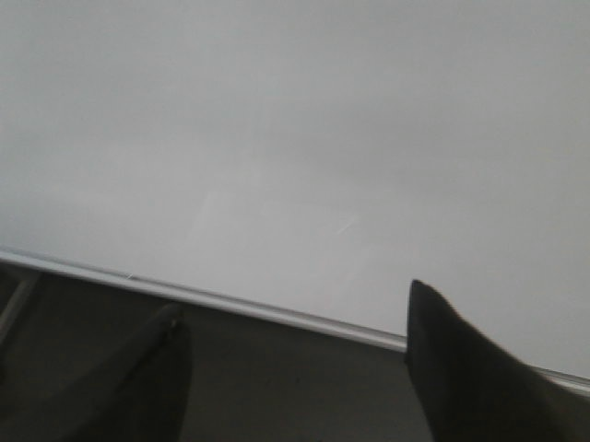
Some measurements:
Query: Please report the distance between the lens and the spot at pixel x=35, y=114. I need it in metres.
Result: Around 0.398 m
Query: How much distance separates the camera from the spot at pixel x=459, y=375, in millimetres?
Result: Around 85 mm
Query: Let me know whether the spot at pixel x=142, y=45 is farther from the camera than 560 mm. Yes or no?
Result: No
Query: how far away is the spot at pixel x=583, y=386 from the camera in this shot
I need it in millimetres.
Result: Around 365 mm
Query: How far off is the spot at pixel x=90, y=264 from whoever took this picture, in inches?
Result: Around 18.4 in
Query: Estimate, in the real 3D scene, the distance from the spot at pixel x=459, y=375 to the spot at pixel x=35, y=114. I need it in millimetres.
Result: Around 419 mm
